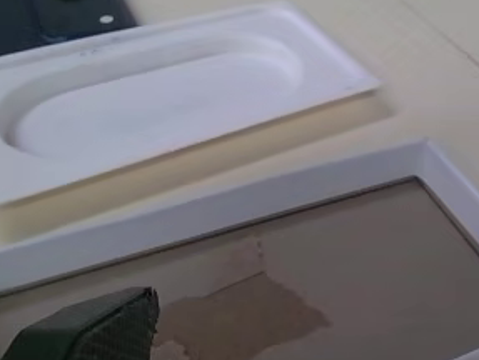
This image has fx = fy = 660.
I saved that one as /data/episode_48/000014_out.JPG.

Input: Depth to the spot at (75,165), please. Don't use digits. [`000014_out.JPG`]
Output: Twenty-six centimetres
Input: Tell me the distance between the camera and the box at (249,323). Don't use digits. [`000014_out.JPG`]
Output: Twenty-one centimetres
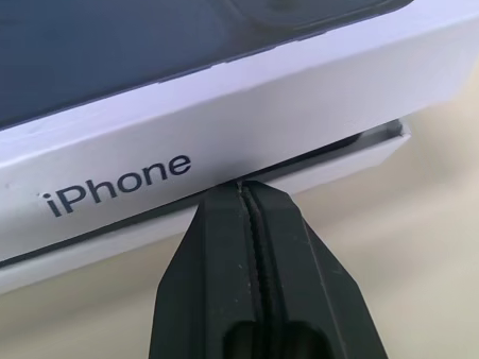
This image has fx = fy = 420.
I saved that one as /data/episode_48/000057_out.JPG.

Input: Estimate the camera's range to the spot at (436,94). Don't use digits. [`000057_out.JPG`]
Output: Ten centimetres
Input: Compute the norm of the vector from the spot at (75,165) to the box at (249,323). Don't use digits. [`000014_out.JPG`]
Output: Ten centimetres
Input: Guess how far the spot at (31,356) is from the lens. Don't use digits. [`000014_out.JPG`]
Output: Eight centimetres
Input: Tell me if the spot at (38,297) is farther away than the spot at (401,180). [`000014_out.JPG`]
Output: No
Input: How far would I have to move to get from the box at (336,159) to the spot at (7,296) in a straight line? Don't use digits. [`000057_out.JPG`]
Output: Nine centimetres
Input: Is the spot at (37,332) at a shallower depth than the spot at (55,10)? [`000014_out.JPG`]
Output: Yes
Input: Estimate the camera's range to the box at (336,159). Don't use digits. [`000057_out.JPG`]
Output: Eleven centimetres
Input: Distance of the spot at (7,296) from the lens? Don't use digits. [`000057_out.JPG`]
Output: Ten centimetres
